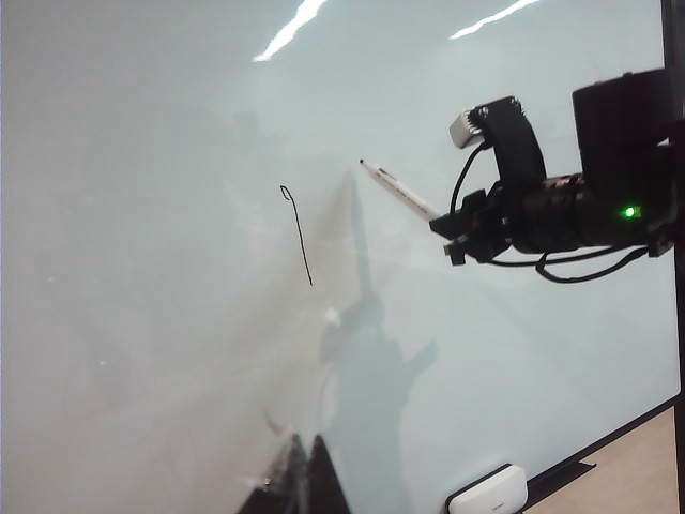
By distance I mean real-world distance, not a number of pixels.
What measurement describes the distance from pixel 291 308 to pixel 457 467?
1.142 feet

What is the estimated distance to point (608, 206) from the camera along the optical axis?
0.325 m

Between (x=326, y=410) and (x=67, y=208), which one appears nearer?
(x=67, y=208)

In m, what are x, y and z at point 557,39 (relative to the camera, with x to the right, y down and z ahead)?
(0.281, -0.300, 0.669)

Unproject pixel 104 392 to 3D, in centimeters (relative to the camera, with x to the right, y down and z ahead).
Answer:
(-24.1, 13.1, 47.6)

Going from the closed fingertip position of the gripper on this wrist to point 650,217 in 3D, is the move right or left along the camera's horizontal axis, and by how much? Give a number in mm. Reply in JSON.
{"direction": "right", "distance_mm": 200}

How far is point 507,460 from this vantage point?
2.382ft

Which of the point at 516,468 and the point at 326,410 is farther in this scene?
the point at 516,468

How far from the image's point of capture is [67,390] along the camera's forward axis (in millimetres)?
462

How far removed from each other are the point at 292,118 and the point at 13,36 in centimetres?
25.3

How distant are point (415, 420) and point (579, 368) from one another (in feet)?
1.005

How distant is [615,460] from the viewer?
174.0cm

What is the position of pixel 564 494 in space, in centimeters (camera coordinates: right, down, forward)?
(71.3, 79.1, 163.5)

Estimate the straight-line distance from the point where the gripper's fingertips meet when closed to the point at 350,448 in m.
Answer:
0.546

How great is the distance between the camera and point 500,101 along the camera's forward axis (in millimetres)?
395

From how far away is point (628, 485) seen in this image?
1612mm

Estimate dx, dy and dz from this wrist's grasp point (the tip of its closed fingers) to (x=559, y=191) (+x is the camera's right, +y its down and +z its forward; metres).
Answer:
(0.162, -0.087, 0.265)

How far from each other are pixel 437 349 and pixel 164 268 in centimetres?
35.8

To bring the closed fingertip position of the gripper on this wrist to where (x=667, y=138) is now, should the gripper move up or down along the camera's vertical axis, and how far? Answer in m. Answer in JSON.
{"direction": "up", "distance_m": 0.112}

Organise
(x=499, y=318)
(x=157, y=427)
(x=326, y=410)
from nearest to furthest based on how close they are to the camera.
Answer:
(x=157, y=427) < (x=326, y=410) < (x=499, y=318)

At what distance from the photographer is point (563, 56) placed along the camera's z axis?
0.678 m

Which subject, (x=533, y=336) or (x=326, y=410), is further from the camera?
(x=533, y=336)

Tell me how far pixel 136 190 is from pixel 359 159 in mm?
240

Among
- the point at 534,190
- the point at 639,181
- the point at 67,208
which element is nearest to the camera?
the point at 639,181

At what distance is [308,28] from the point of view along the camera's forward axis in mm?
516

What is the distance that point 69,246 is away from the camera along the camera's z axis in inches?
17.65

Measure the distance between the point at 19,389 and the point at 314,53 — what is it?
1.432 feet
